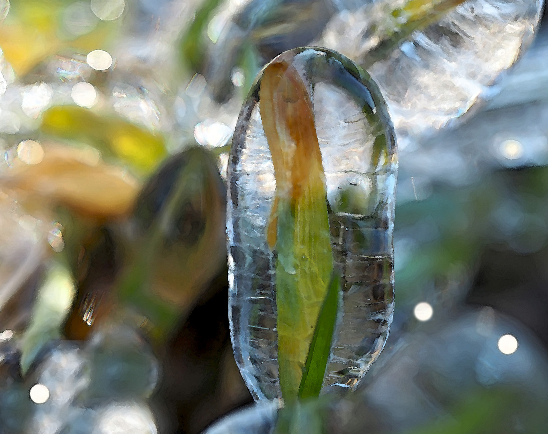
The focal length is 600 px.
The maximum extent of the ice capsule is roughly 25 mm.
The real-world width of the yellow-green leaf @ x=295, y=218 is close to 4 mm.
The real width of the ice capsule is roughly 12 mm.
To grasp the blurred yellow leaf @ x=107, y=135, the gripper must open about 3 mm.
